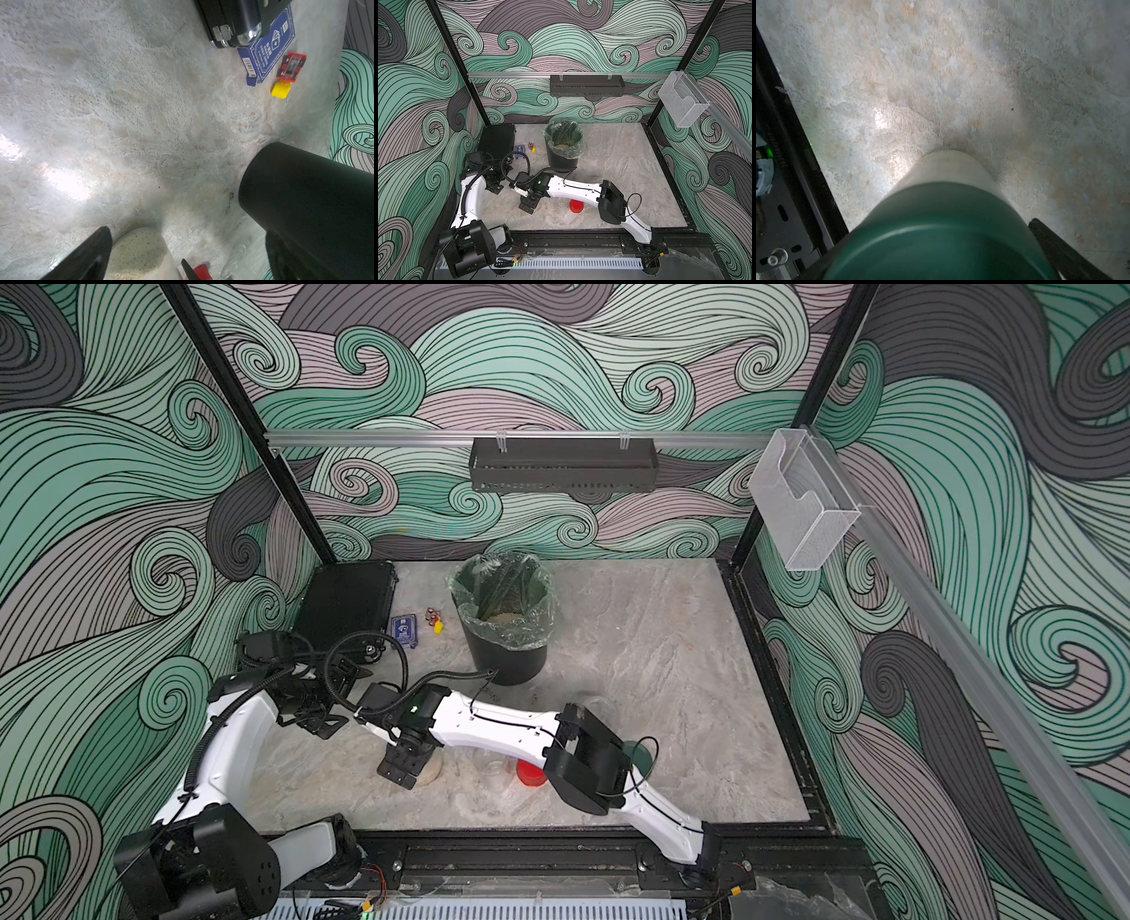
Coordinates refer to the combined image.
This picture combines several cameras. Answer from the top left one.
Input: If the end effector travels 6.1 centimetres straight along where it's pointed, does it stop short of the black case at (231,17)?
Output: Yep
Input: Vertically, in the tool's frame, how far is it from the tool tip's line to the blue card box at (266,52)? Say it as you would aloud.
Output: Up: nine centimetres
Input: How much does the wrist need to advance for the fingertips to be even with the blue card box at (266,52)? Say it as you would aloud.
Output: Nineteen centimetres
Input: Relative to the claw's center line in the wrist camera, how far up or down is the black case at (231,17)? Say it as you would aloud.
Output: Up: twelve centimetres
